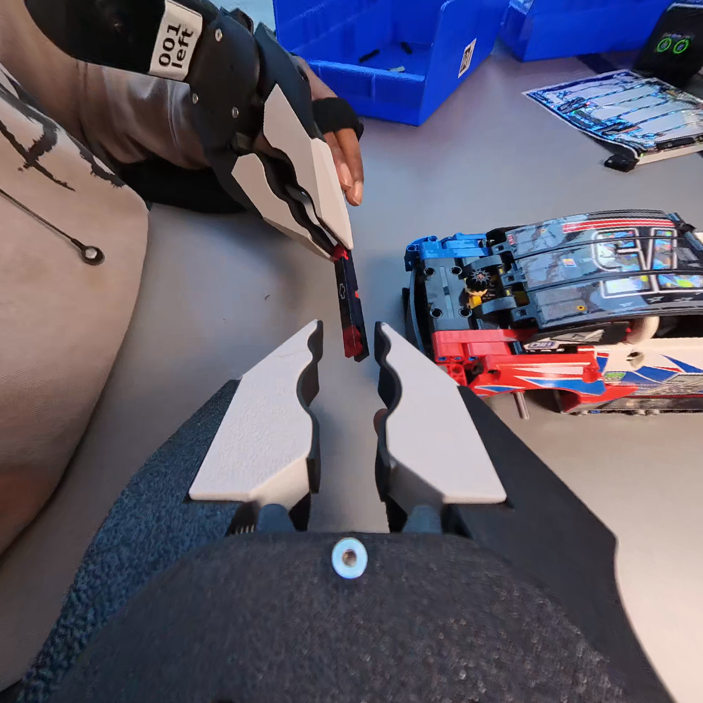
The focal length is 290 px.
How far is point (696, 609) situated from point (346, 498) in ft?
0.54

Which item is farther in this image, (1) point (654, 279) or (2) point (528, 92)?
(2) point (528, 92)

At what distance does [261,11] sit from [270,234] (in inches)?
105.10

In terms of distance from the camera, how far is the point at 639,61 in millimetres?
403

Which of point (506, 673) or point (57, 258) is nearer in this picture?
point (506, 673)

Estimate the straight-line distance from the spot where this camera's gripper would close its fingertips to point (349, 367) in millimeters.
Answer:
61

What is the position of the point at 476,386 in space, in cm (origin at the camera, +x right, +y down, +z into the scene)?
(6.4, 1.8, 15.2)

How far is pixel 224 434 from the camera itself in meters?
0.08

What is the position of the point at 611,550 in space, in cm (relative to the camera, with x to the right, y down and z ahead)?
(12.6, 9.6, 14.3)

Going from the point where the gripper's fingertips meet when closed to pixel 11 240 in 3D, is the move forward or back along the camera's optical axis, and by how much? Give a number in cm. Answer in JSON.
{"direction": "forward", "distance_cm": 1.9}

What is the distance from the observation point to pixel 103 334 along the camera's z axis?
0.680ft

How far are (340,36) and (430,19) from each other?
169 mm

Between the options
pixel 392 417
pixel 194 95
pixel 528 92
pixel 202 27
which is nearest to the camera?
pixel 392 417

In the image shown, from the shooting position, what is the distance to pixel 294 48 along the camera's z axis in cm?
38.1

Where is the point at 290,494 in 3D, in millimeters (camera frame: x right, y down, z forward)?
(-14, 34, 70)

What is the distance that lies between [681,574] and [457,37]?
50.0 cm

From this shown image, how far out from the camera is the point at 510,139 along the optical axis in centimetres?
34.3

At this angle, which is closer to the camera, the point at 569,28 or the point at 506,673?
the point at 506,673

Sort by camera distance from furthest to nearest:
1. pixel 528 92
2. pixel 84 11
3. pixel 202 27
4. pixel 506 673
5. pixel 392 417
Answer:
pixel 528 92, pixel 202 27, pixel 84 11, pixel 392 417, pixel 506 673

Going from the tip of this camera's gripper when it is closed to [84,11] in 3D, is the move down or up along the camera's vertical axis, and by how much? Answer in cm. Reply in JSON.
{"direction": "up", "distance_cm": 13.9}

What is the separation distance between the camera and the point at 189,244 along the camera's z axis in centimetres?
28.5

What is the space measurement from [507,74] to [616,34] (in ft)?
0.53

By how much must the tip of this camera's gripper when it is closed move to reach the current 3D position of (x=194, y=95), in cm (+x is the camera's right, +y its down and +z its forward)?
(-10.8, -16.2, 5.0)

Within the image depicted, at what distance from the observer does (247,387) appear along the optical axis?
92 millimetres

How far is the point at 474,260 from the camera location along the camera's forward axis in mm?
186

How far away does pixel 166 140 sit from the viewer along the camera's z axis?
0.29 metres

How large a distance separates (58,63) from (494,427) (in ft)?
1.46
